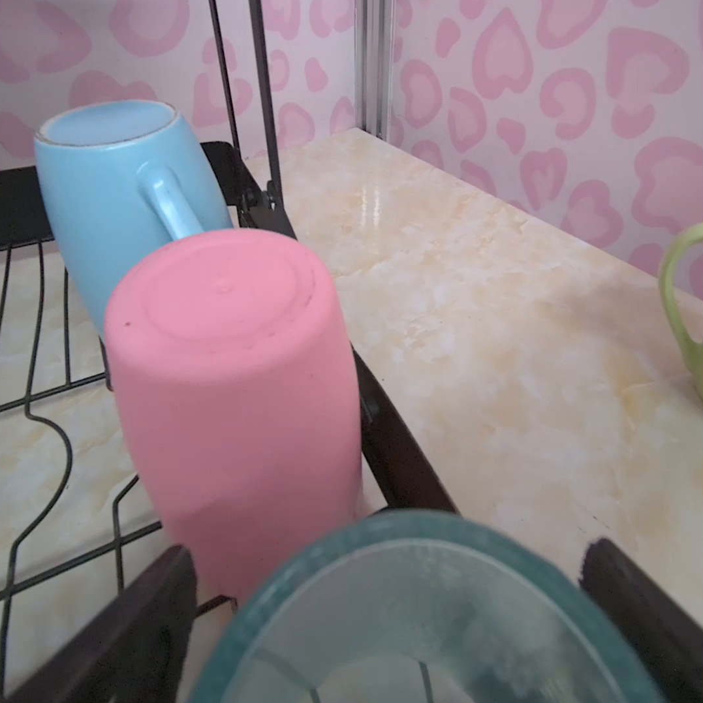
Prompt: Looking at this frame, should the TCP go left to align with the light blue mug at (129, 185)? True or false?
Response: true

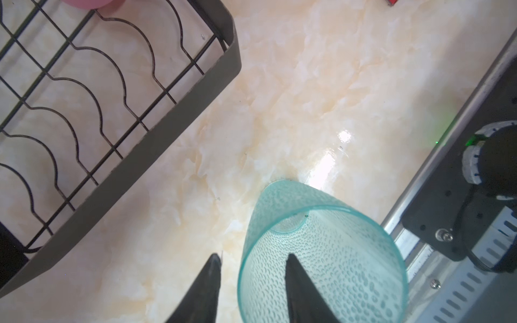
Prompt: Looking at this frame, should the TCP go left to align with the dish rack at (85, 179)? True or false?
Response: true

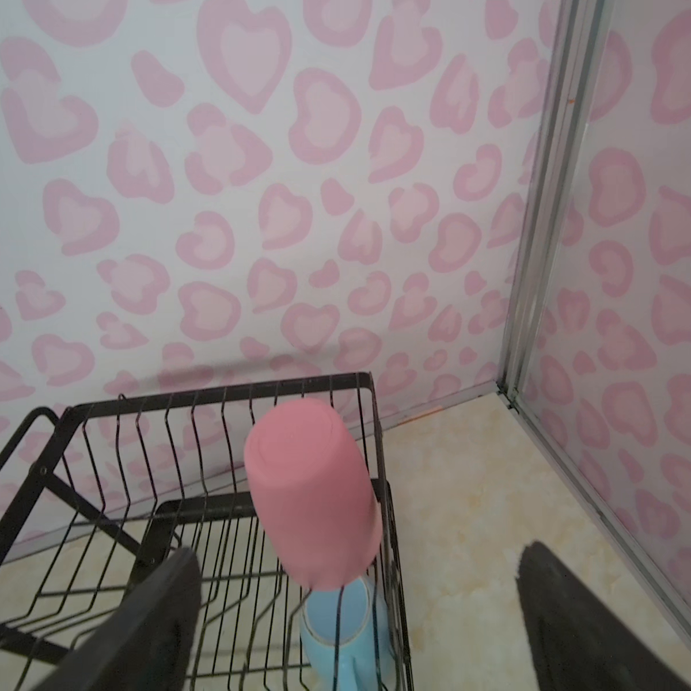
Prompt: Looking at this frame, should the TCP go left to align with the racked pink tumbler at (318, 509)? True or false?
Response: true

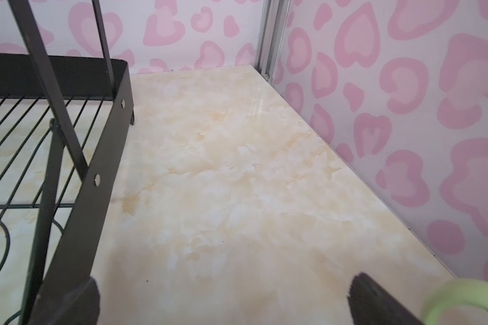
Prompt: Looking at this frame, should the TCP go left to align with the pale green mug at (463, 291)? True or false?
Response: false

